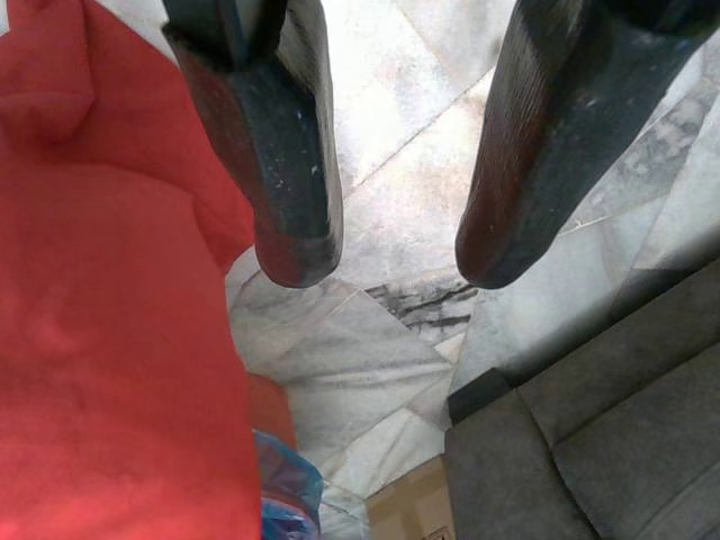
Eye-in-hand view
- is point (298, 496) closer than 100 cm to the camera
Write 1 for yes and 0 for no.
- 1
- Is point (380, 514) less than 70 cm out from the lens? Write 1 for yes and 0 for no.
- 0
- Who's closer to the camera, point (39, 419) or point (214, 464)? Answer in a sentence.
- It's point (39, 419).
- Compare point (294, 474) with point (379, 468): which one is closer to the camera? Answer in a sentence.
- Point (294, 474) sits closer.
- Check: point (239, 215) nearer than 30 cm to camera? Write 1 for yes and 0 for no.
- 0
- Let me check the distance from point (214, 464) to point (239, 215). Report lengths in cm. Tell me briefly.
- About 29.8 cm apart.
